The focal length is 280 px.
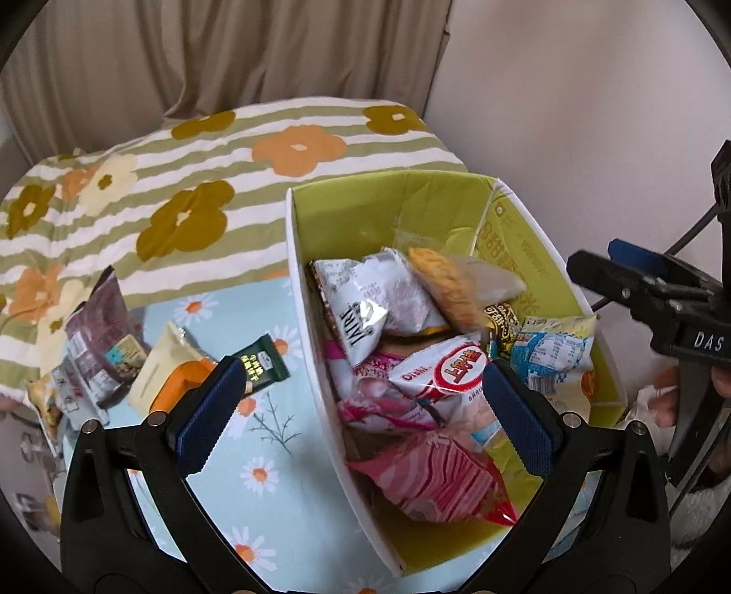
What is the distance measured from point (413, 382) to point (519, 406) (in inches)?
5.32

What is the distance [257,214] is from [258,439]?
1.741ft

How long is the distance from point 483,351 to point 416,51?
4.222ft

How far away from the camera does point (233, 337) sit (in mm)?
286

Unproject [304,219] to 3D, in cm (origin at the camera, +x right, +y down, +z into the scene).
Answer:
(-5.7, -5.7, 25.7)

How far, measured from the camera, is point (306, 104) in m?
0.920

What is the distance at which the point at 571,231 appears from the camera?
648mm

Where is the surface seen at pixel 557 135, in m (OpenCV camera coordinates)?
(0.556, -0.421, 0.598)

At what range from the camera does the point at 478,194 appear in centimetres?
31.2

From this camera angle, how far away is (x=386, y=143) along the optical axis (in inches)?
33.36

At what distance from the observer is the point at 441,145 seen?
2.836ft

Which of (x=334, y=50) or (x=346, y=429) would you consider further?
(x=334, y=50)

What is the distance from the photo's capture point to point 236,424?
0.236 meters

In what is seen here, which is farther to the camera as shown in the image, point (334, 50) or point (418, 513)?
point (334, 50)

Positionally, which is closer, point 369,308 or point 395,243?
point 369,308

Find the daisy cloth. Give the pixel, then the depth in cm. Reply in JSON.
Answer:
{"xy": [273, 457], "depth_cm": 22.4}

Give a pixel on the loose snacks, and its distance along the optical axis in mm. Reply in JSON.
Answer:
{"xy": [151, 365], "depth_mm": 207}

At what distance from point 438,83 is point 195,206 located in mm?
1127

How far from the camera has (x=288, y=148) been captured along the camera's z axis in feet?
2.561
